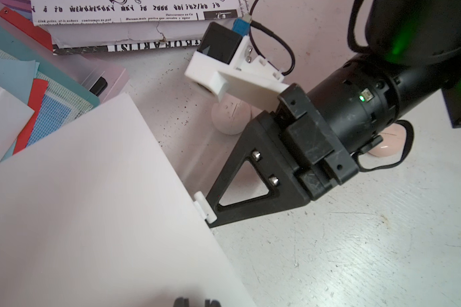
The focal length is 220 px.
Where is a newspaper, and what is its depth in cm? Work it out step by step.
Position in the image: (56, 6)
Endpoints: (31, 7), (247, 7)
Size in the image = 247 - 31 = 216 px
Real size: about 24.8 cm
Distance = focal length * real size / size in the image = 220 * 24.8 / 216 = 25.3 cm
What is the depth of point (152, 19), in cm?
26.5
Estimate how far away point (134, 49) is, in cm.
30.1
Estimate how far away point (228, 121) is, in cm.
27.5
